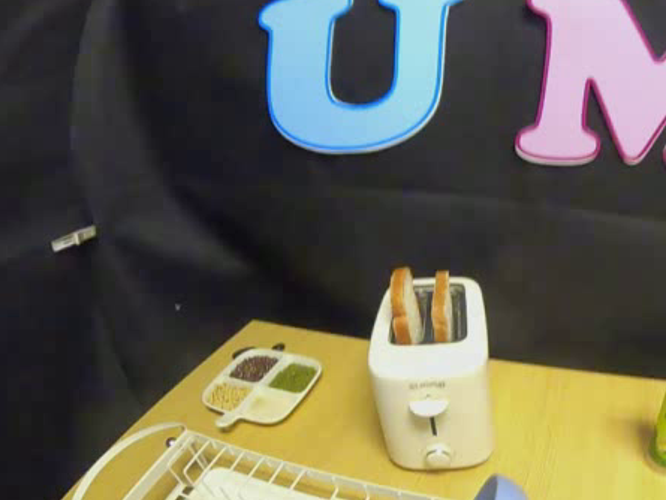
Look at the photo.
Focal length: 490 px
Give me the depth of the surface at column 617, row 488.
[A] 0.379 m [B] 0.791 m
A
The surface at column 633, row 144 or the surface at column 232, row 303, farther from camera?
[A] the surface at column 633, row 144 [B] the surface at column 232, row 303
B
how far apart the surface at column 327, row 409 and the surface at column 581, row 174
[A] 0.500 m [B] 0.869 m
A
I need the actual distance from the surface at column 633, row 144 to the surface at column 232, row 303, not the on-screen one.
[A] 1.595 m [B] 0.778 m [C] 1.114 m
B
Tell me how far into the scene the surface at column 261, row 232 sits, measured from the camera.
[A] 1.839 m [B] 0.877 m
B
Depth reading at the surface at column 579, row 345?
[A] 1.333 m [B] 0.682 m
B
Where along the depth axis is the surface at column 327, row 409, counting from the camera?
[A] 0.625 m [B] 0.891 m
A
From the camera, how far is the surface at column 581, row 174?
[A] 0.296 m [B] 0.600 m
B
